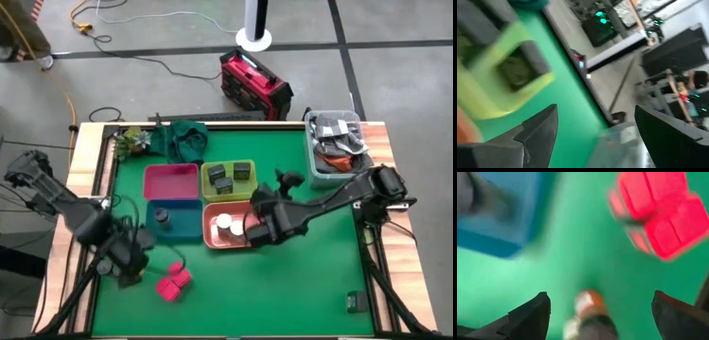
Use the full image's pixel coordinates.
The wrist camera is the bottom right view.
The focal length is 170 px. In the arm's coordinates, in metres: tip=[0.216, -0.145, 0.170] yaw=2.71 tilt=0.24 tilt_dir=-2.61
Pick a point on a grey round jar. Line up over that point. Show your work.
Grey round jar: pixel (591, 334)
Where the gripper would land: (576, 267)
Gap right in the image ≈ 0.007 m
Gap up in the image ≈ -0.062 m
Image right, in the arm's axes = (cos(yaw), sin(yaw)) = (cos(2.71), sin(2.71)) = (-0.908, 0.418)
Image up, in the arm's axes = (-sin(yaw), cos(yaw)) = (-0.418, -0.908)
Move = gap right × image right + gap up × image up = 0.007 × (-0.908, 0.418) + (-0.062) × (-0.418, -0.908) = (0.020, 0.059) m
Goal = tip + move = (0.216, -0.145) + (0.020, 0.059) = (0.236, -0.086) m
Distance to move = √(0.020² + 0.059²) = 0.062 m
Lined up before moving (within 0.02 m)? 0.062 ≥ 0.02, so no
